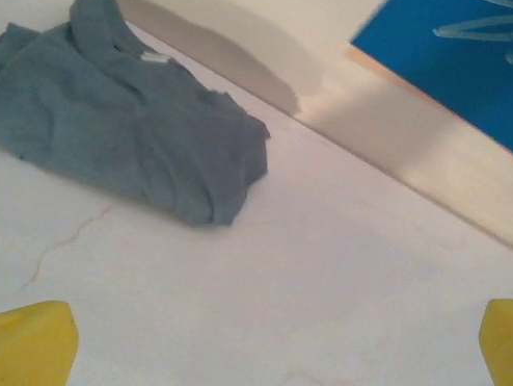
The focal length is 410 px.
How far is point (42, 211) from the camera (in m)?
0.308
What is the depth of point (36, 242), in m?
0.295
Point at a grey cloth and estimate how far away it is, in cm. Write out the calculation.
Location: (70, 97)
Opposite edges: (4, 33), (244, 200)
Size in the image = √((244 - 4)² + (200 - 33)²) = 292 px
True size ≈ 24.7 cm
Distance from the camera = focal length · true size / size in the image = 410 · 24.7 / 292 = 34.7 cm
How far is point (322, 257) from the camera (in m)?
0.422
